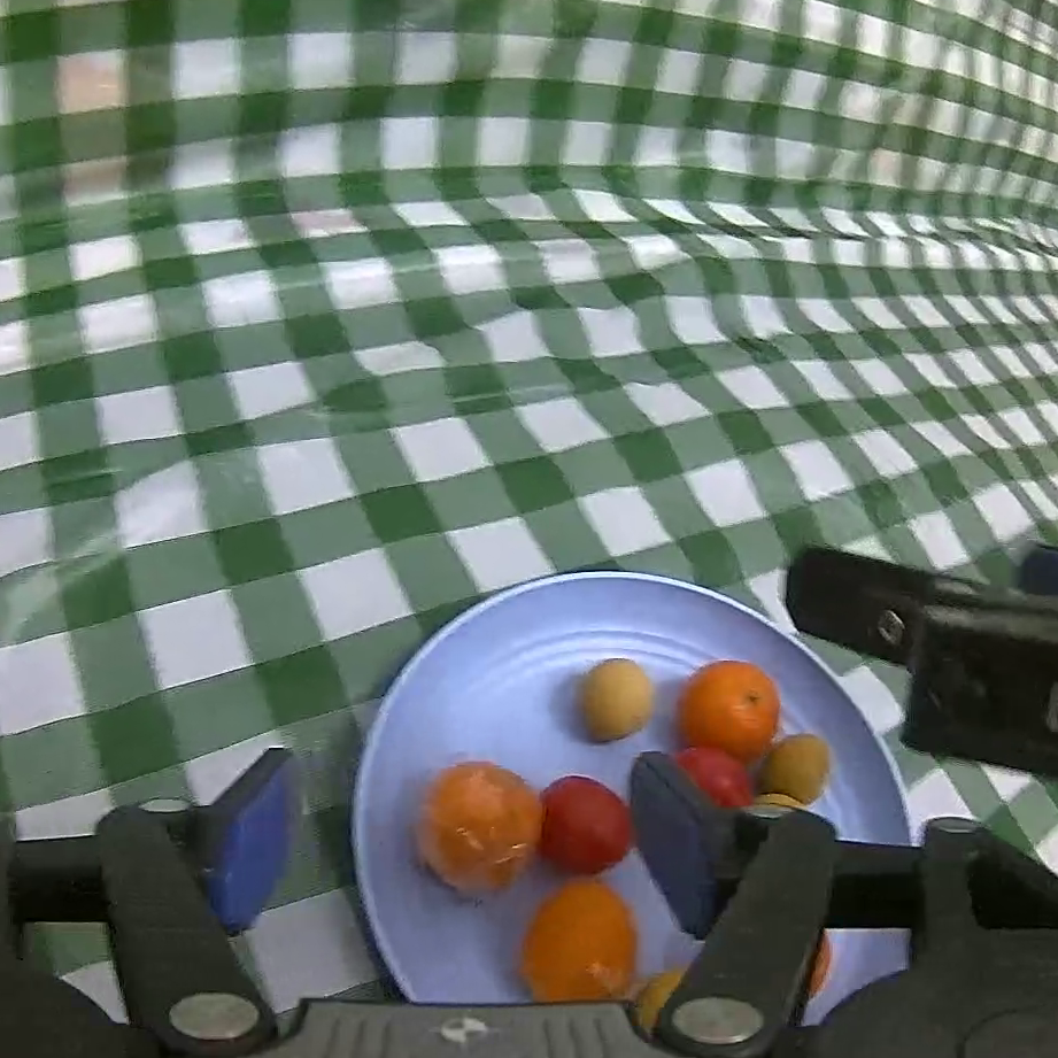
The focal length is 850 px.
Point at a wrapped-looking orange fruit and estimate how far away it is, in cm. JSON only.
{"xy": [478, 824], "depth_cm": 23.1}
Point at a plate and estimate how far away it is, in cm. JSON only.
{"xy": [484, 669], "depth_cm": 28.8}
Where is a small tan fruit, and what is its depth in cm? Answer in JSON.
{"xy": [618, 700], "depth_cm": 27.6}
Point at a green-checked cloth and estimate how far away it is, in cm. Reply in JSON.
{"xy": [380, 313], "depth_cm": 40.0}
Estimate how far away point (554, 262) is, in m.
0.443
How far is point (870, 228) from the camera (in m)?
0.602
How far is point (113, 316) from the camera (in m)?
0.357
